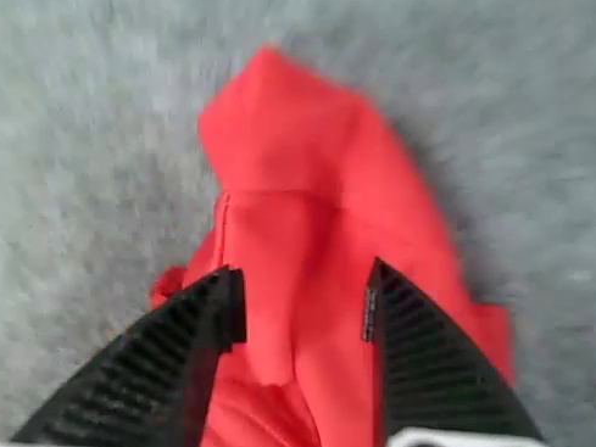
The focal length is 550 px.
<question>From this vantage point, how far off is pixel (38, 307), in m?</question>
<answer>0.219m</answer>
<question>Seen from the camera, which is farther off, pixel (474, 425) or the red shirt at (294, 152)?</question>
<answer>the red shirt at (294, 152)</answer>
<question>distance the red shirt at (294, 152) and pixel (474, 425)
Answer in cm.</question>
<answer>11.5cm</answer>
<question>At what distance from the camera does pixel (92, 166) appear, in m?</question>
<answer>0.213m</answer>
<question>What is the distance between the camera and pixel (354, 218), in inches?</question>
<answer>7.5in</answer>
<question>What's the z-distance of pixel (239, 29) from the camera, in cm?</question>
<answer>20.7cm</answer>
